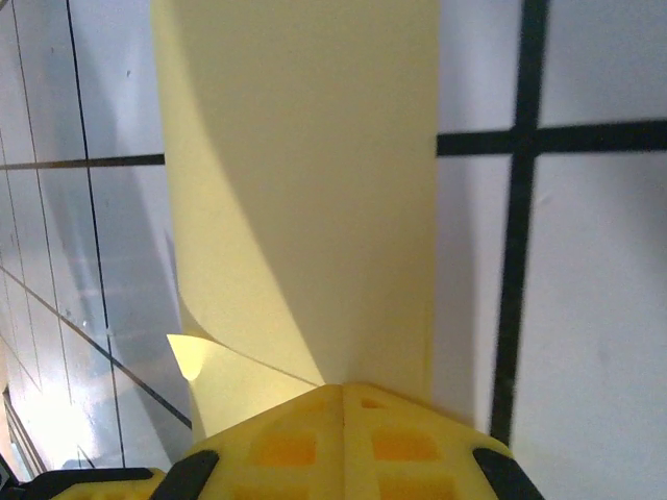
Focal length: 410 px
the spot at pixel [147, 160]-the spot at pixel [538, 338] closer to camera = spot at pixel [538, 338]
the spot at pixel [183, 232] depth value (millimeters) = 136
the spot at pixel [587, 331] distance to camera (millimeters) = 59
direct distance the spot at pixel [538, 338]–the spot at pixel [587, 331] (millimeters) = 7
